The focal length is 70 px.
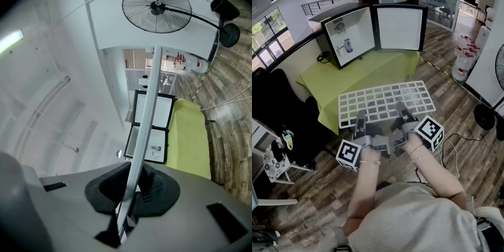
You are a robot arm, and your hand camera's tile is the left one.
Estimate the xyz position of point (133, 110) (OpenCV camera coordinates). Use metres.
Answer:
(0.088, -0.190, 0.861)

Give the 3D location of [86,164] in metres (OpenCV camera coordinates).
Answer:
(-1.900, 1.836, 3.180)

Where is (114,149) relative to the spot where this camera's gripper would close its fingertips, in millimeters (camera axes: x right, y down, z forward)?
(-707, 1312, 4050)

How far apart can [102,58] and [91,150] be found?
139.18 inches

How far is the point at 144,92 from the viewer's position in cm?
75.6

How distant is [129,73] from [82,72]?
7.718ft

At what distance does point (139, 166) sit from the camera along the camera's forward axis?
71mm

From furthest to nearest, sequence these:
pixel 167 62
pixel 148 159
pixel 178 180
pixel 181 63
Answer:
pixel 167 62 → pixel 181 63 → pixel 148 159 → pixel 178 180

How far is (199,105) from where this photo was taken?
70.2 centimetres

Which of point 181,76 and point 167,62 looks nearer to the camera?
point 181,76

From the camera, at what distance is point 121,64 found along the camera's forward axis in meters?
2.701

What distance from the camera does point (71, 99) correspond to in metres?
2.222

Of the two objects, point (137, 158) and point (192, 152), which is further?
point (192, 152)

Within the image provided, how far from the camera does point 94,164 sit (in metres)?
3.549

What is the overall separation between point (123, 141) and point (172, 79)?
13.317 ft

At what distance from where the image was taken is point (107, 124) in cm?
374.2

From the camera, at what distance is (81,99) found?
8.281 ft

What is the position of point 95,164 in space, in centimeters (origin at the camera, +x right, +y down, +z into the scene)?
(-163.2, 203.4, 360.9)

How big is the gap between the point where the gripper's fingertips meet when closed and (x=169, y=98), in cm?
79.5

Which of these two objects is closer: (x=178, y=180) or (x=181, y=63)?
(x=178, y=180)

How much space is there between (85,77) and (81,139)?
7.606ft

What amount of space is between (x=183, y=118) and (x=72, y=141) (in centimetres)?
322.3

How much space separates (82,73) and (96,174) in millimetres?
2339

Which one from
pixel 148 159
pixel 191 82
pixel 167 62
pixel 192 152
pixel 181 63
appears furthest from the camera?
pixel 167 62

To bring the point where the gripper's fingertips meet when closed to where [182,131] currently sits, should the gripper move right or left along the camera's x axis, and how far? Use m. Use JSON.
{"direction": "right", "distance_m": 0.536}

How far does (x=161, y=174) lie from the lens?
6.3 cm

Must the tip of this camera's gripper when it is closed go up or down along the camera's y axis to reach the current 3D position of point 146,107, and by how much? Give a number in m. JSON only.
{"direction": "up", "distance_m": 0.069}
